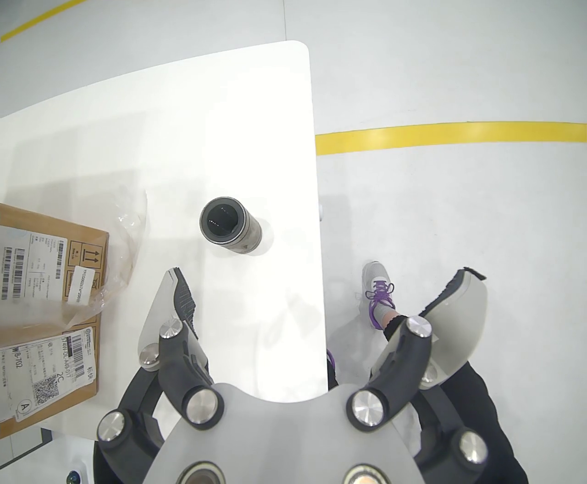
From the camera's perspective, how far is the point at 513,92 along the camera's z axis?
3.038ft

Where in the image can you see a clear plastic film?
(124, 257)

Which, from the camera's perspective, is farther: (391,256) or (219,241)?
(391,256)

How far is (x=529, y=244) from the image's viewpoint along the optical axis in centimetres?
82.3

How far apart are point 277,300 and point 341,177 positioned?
80.0 centimetres

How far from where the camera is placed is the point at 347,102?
1018 millimetres

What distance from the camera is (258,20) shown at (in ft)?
3.86

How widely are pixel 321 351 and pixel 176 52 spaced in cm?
167.7

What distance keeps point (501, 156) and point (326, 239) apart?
0.82 m

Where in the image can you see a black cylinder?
[228, 225]

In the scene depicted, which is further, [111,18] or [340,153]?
[111,18]

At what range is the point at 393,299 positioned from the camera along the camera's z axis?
853mm

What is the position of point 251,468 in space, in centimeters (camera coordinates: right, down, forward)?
(-0.9, 5.1, 4.8)

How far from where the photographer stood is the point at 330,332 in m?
0.86

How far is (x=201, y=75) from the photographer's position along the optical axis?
36.9 centimetres

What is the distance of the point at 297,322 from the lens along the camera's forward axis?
0.27 meters

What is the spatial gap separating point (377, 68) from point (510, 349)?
4.270 feet

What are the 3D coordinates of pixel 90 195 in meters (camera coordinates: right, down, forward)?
(-0.320, -0.070, 0.346)

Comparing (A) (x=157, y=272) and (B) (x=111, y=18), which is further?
(B) (x=111, y=18)
